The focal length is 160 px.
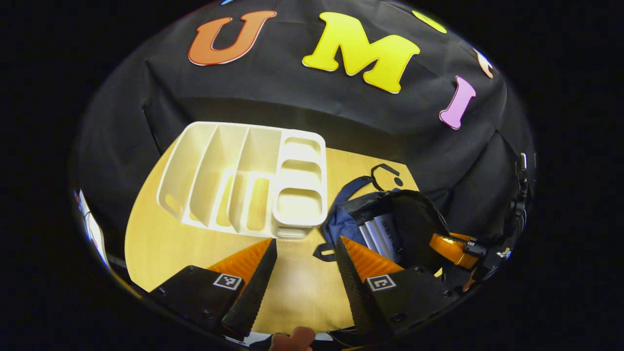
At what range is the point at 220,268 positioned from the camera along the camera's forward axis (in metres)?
0.076

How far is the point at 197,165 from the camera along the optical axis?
337mm

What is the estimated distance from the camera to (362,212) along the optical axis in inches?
15.07

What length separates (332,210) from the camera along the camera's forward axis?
398 mm

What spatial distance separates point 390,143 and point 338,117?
0.261m

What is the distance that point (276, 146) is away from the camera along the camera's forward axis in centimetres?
35.4

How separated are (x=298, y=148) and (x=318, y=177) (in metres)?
0.087

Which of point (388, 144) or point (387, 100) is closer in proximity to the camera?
point (387, 100)

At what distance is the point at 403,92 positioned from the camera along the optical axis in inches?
14.82

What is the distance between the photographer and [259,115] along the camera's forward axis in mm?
461

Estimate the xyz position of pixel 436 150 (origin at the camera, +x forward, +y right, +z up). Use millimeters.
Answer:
(498, 540, 131)

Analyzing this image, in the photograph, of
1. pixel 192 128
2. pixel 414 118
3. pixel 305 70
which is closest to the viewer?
pixel 192 128

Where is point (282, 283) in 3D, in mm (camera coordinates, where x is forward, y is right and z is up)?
(252, -61, -258)

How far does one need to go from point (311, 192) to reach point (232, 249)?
0.741 ft

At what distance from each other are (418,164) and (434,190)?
206mm

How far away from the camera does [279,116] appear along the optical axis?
469mm

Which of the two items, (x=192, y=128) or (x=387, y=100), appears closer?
(x=192, y=128)
